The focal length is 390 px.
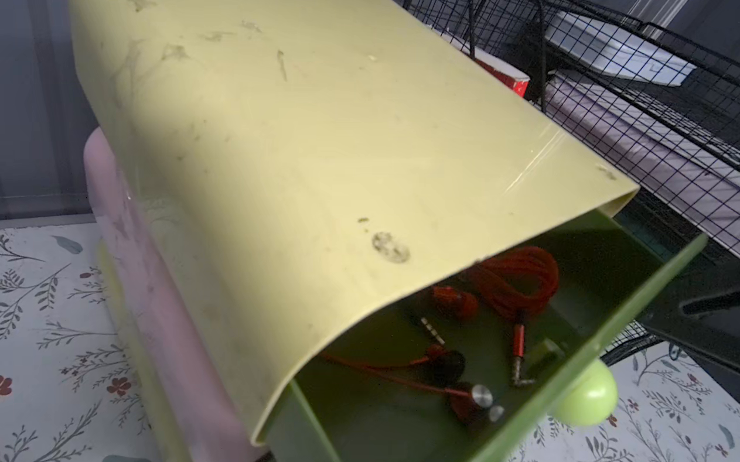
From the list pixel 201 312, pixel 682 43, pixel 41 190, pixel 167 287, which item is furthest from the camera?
pixel 682 43

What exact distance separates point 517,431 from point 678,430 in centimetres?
47.2

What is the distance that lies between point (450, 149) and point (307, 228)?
7.2 cm

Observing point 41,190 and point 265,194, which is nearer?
point 265,194

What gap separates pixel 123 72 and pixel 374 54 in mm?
104

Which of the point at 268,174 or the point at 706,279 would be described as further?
the point at 706,279

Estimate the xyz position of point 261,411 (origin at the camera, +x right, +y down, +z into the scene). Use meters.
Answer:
(-0.027, 0.042, 0.092)

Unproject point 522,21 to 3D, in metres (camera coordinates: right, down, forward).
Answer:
(0.161, -0.215, 0.500)

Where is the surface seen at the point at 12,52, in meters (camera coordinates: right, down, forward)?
(-0.261, -0.124, 0.254)

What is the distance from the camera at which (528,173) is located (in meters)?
0.157

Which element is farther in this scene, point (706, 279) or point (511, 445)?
point (706, 279)

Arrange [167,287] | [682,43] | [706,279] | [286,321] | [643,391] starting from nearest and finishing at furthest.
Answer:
[286,321] < [167,287] < [706,279] < [643,391] < [682,43]

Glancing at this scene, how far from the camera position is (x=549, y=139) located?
0.627ft

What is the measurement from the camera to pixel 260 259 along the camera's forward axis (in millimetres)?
90

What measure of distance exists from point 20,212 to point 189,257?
346mm

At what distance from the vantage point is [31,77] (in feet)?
0.883

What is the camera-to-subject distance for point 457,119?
0.167m

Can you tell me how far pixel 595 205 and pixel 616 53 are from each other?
382mm

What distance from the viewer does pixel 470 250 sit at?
110mm

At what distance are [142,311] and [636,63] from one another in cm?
54.8

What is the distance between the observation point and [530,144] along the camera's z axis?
178 mm

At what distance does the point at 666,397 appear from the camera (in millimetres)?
486

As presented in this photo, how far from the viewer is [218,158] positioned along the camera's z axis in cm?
10.2
